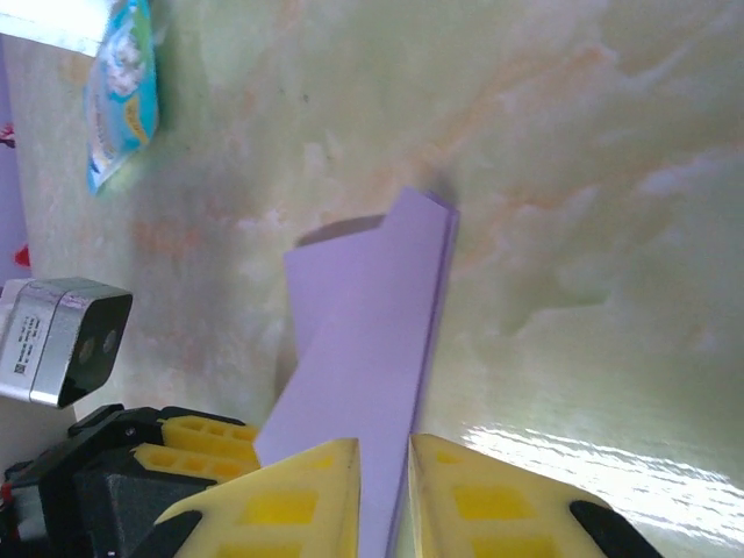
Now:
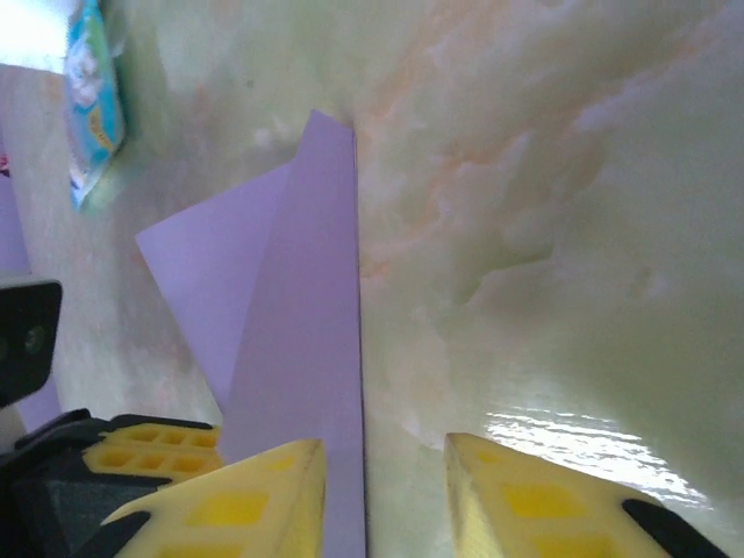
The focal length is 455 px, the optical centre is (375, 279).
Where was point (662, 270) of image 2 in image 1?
[713, 328]
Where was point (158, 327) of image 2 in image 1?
[172, 319]
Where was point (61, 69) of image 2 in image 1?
[94, 52]
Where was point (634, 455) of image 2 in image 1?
[667, 492]
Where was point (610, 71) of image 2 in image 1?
[683, 144]
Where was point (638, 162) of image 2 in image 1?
[701, 229]
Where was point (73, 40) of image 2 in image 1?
[115, 28]
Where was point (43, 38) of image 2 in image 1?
[82, 22]
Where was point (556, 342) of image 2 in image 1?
[601, 381]
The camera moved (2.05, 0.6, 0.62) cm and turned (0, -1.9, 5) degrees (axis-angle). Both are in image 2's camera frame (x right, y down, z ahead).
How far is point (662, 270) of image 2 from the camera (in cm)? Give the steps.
In image 1: (713, 328)
Lens distortion: small
Corrected for the turn = (713, 328) rotated by (0, 1.9, -5) degrees = (740, 298)
Shift in x = 740 − 662 = 78 px
Pixels from centre = 740 − 375 = 365 px
Depth = (focal length × move right − pixels from centre × move ahead) ÷ shift = (455 × 2.05 − 365 × 0.62) ÷ 78 = (932.75 − 226.3) ÷ 78 = 706.45 ÷ 78 = 9.1 cm
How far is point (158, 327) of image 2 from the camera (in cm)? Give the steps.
In image 1: (172, 319)
Lens distortion: small
Corrected for the turn = (172, 319) rotated by (0, 1.9, -5) degrees = (194, 335)
Shift in x = 194 − 158 = 36 px
Pixels from centre = 194 − 375 = -181 px
Depth = (focal length × move right − pixels from centre × move ahead) ÷ shift = (455 × 2.05 − (-181) × 0.62) ÷ 36 = (932.75 − (-112.22)) ÷ 36 = 1044.97 ÷ 36 = 29.0 cm
